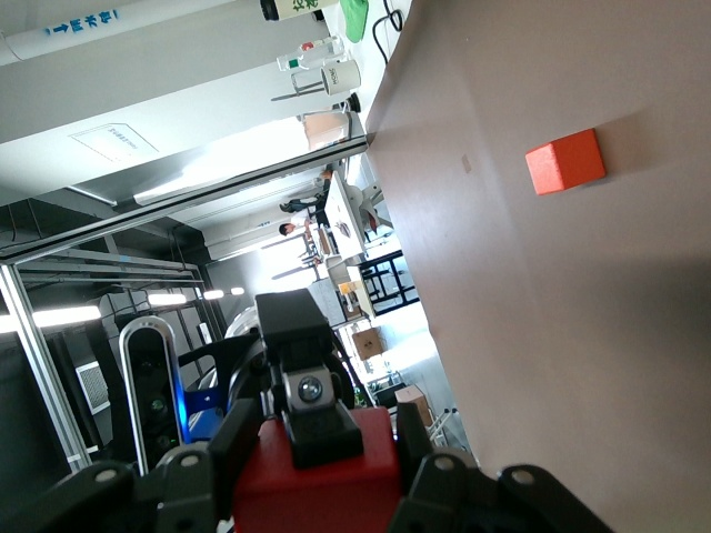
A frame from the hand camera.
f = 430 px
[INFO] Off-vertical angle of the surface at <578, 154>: 0°
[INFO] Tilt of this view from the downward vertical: 84°
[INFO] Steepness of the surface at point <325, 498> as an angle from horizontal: 86°
